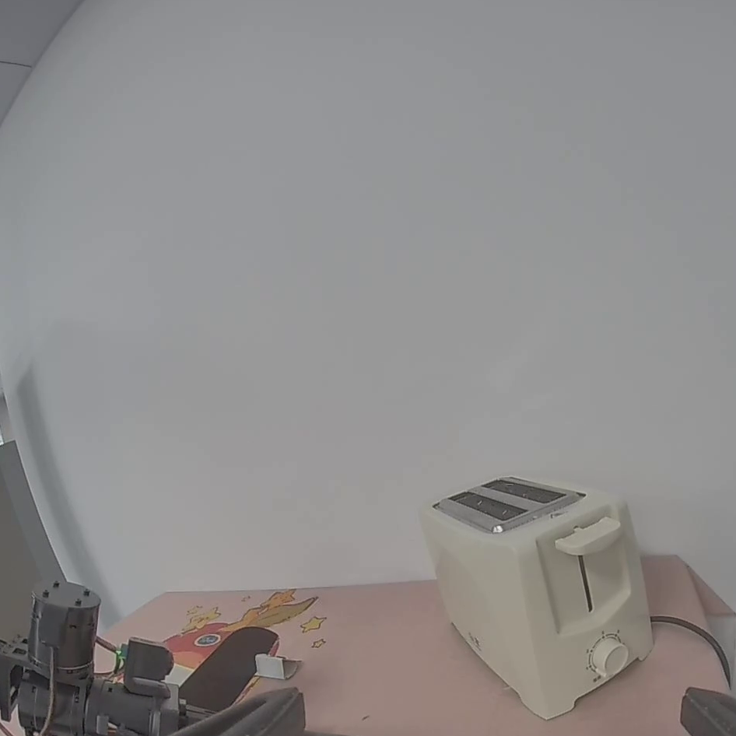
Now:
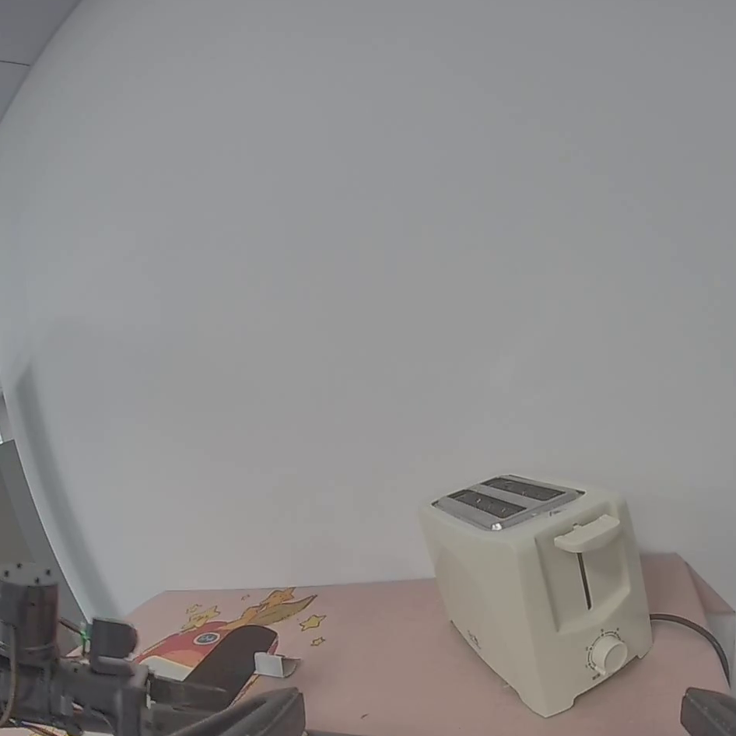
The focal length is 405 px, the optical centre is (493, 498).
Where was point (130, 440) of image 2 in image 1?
[131, 442]
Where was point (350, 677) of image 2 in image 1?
[351, 679]
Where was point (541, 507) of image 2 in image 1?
[542, 509]
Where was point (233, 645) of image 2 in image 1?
[234, 647]
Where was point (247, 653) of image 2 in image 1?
[248, 655]
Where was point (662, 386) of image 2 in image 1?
[662, 388]
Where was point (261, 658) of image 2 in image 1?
[262, 660]
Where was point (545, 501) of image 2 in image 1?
[546, 503]
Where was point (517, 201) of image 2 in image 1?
[518, 203]
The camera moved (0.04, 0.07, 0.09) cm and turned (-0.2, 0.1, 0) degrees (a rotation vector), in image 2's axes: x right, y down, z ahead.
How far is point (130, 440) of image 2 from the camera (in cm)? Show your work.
Same point in image 1: (131, 442)
Lens distortion: too large to triangulate
Depth ≈ 71.2 cm
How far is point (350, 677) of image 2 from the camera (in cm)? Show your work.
Same point in image 1: (351, 679)
Lens distortion: too large to triangulate
Depth ≈ 41.7 cm
